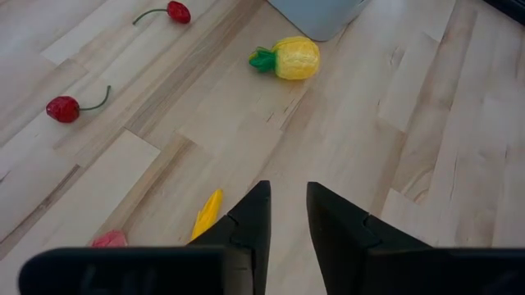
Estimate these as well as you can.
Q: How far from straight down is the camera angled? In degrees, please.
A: 24 deg.
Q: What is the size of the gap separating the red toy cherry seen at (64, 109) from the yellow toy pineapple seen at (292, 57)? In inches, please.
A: 5.8 inches.
